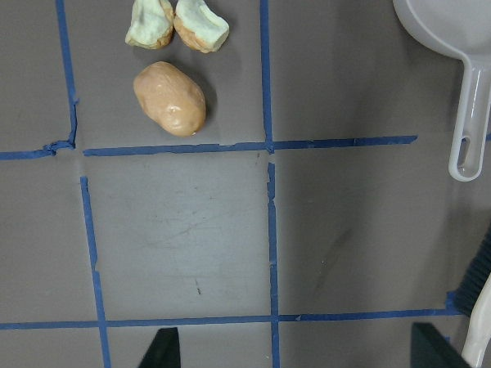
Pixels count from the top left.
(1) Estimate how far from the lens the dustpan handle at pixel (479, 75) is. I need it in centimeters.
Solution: 39.7
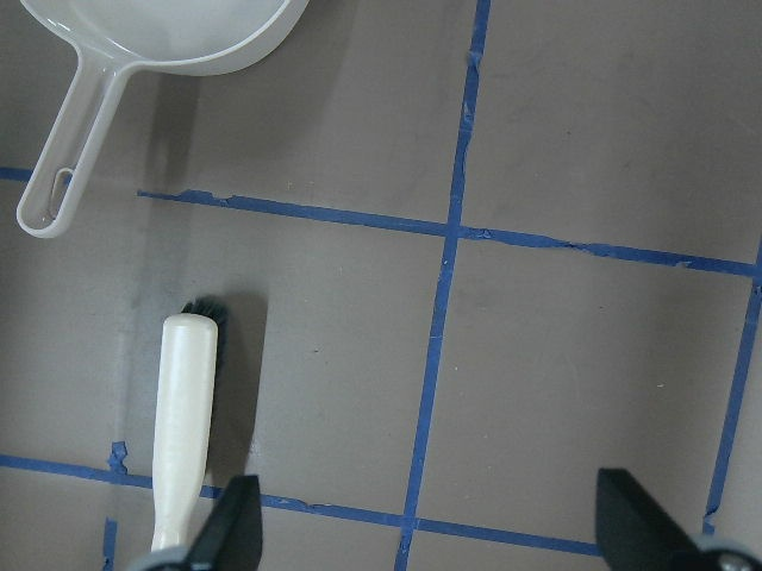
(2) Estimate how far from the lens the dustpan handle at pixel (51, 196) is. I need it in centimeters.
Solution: 36.3
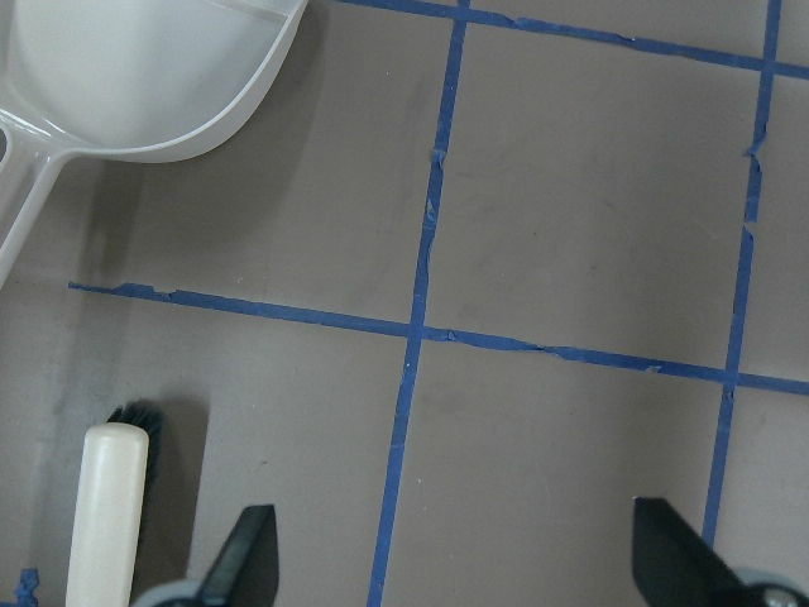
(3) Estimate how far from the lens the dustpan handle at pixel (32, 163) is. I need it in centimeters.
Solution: 36.2
